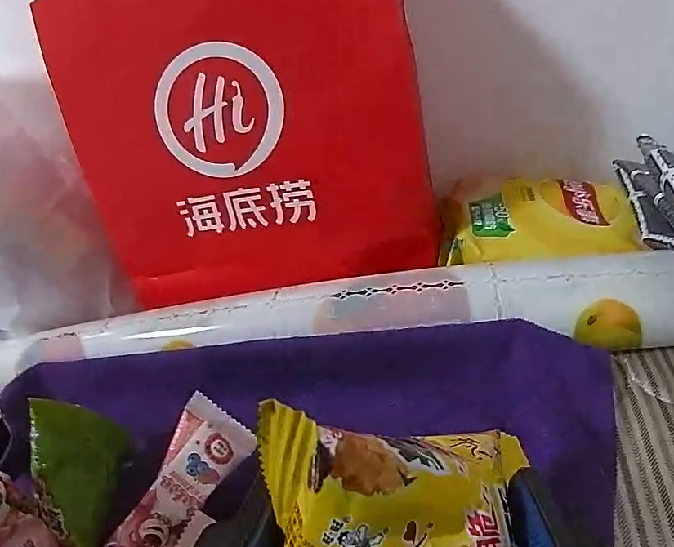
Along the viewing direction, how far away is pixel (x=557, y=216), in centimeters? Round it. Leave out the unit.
31
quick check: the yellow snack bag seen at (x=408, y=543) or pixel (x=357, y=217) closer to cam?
yellow snack bag seen at (x=408, y=543)
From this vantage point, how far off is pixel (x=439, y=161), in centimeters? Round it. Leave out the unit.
38
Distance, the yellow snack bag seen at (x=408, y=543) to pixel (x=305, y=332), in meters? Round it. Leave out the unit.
0.18
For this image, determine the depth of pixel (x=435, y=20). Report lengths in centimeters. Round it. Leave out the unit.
33
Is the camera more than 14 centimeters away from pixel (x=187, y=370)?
yep
